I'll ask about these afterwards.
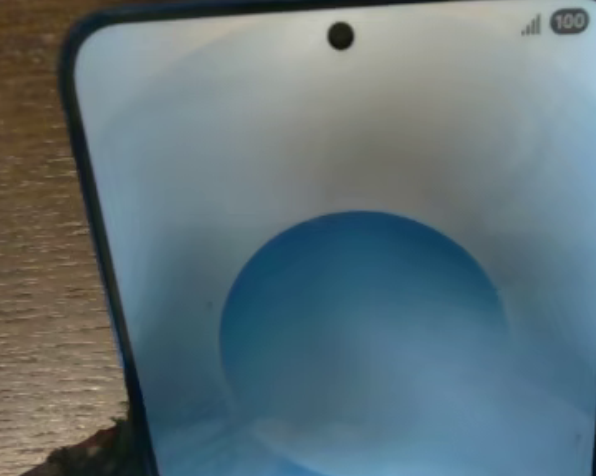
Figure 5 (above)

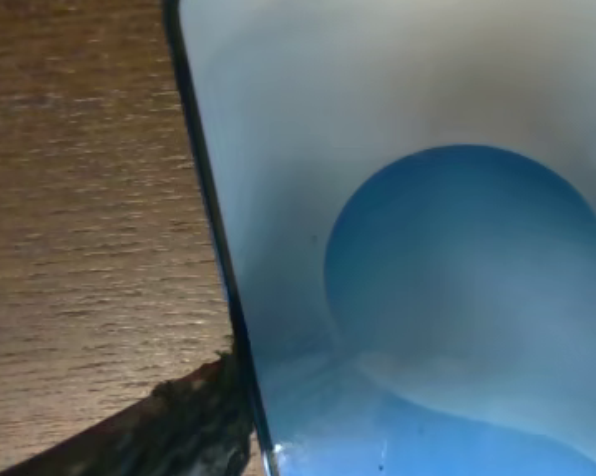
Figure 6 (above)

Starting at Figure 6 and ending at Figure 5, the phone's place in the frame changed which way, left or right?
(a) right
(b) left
b

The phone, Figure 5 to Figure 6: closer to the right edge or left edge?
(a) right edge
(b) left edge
a

